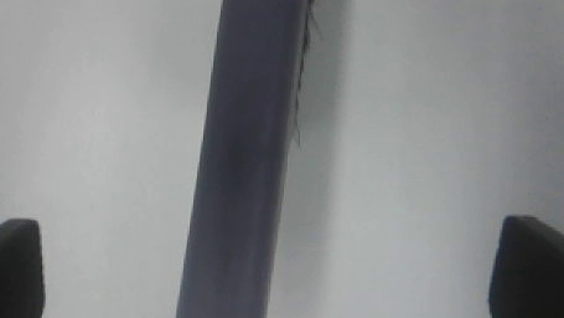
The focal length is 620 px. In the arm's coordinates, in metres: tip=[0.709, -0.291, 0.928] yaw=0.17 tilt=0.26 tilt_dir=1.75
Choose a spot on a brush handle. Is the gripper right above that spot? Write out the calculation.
Brush handle: at (249, 145)
Going straight down, the gripper lands at: (262, 169)
Error right in the picture ≈ -0.005 m
Error up in the picture ≈ 0.007 m
Picture right, in the arm's axes = (cos(yaw), sin(yaw)) = (cos(0.17), sin(0.17)) = (0.986, 0.169)
Picture up, in the arm's axes = (-sin(yaw), cos(yaw)) = (-0.169, 0.986)
Move = error right * picture right + error up * picture up = -0.005 * (0.986, 0.169) + 0.007 * (-0.169, 0.986) = (-0.006, 0.006) m
Goal = tip + move = (0.709, -0.291) + (-0.006, 0.006) = (0.703, -0.285) m
Length of the move = sqrt((-0.006)^2 + 0.006^2) = 0.008 m
Lined up (within 0.02 m)? 0.008 < 0.02, so yes
